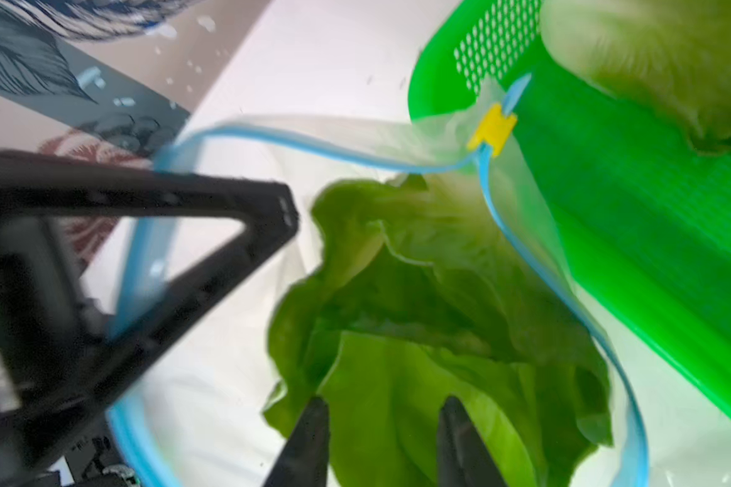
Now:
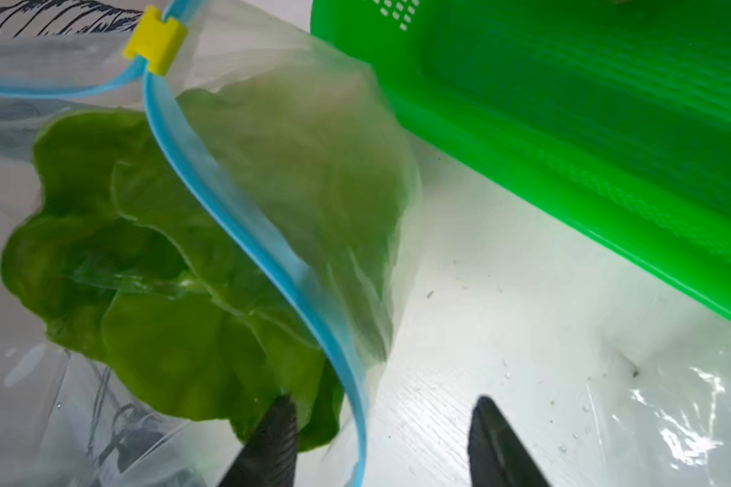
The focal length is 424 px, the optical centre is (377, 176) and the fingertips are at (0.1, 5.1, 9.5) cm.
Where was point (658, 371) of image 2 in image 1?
[667, 478]
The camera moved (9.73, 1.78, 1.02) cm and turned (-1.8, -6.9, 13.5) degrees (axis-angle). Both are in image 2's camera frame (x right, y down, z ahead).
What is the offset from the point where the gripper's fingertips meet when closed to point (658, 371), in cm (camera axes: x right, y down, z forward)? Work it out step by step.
Match in image 1: (667, 478)
Lens distortion: small
Corrected for the turn = (667, 478) rotated by (1.8, 6.9, -13.5) degrees = (811, 401)
Disparity in x = 811 - 658 = 153 px
Pixels from centre = 811 - 377 = 434 px
Depth = (focal length · move right - pixels from centre · move ahead) / disparity = (424 · 9.73 - 434 · 1.02) / 153 = (4125.52 - 442.68) / 153 = 3682.84 / 153 = 24.1 cm
Right of the camera ≈ 16.0 cm
Down from the camera ≈ 10.4 cm
Offset = (right, down, depth) - fingertips = (16.0, 10.4, 24.1) - (0.1, 5.1, 9.5) = (15.9, 5.3, 14.6) cm
Between the fingers? no
